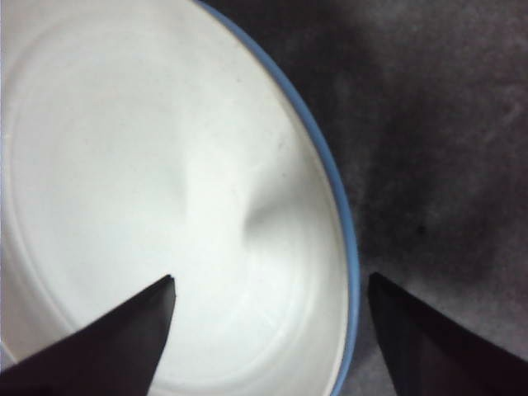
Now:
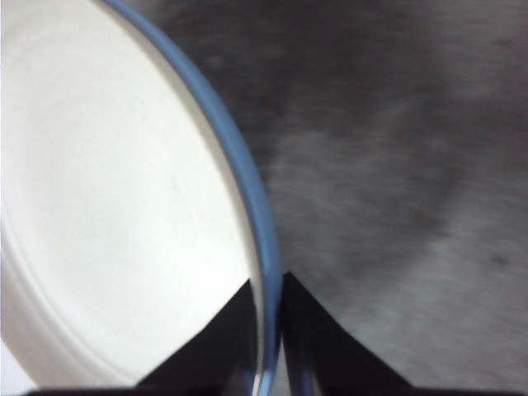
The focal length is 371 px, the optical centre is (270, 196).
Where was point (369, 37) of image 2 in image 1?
out of view
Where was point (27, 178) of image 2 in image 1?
out of view
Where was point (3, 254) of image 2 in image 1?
out of view
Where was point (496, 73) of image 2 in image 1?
out of view
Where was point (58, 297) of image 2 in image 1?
out of view
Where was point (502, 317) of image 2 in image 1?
hidden
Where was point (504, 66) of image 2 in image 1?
out of view
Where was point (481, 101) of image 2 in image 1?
[374, 31]
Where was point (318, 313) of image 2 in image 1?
on the gripper
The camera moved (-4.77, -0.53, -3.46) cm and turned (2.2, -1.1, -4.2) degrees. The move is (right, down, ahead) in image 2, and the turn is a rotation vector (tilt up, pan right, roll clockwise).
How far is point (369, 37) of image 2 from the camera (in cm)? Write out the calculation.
In image 1: out of view, so can't triangulate
Estimated depth ≈ 16.9 cm
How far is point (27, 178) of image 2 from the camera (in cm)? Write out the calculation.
In image 1: out of view, so can't triangulate
Estimated depth ≈ 19.7 cm
